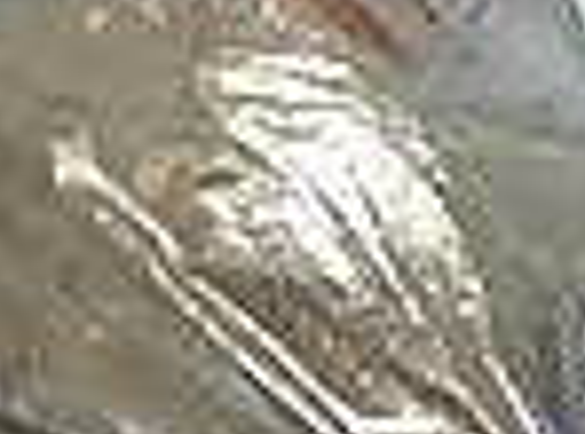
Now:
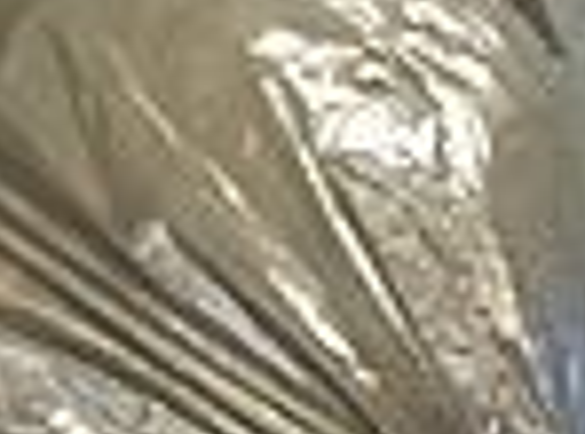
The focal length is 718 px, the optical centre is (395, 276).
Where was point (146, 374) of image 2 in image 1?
out of view
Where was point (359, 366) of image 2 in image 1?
out of view
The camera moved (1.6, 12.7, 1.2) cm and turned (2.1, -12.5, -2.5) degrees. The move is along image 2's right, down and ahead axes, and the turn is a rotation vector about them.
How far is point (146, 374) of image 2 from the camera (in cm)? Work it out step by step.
In image 1: out of view, so can't triangulate
Depth by eye ≈ 12.5 cm
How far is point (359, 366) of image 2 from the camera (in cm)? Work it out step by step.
In image 1: out of view, so can't triangulate
Depth by eye ≈ 12.5 cm
